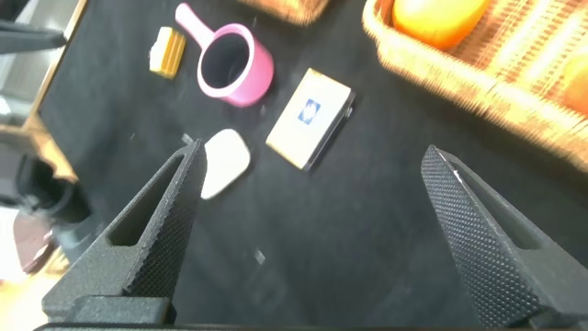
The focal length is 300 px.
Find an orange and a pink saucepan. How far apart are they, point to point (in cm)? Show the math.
Orange: at (437, 21), depth ≈ 24.8 cm
Pink saucepan: at (235, 64), depth ≈ 42.5 cm
Difference in the image plane ≈ 20.4 cm
Depth difference = 42.5 - 24.8 = 17.7 cm
Distance = √(difference in the image plane² + depth difference²) = √(20.4² + 17.7²) = 27.0 cm
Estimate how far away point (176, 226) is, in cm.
9.5
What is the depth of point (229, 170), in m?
0.386
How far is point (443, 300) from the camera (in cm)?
26.8
